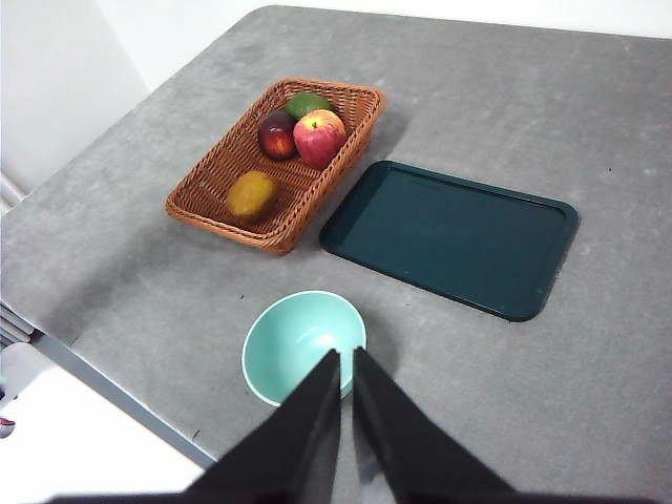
Which of these two is further from the camera: pixel column 300, row 107, pixel column 63, row 34?
Answer:
Pixel column 63, row 34.
Which of these two is further from the camera: pixel column 477, row 394, pixel column 123, row 366?
Answer:
Pixel column 123, row 366.
Give the 3D distance separating pixel column 300, row 107 and pixel column 162, row 426. Measure in centimeters.
Answer:
43.8 centimeters.
How far from the camera would you say pixel column 593, row 294 is? Measure in centimeters.
Answer:
46.9 centimeters.
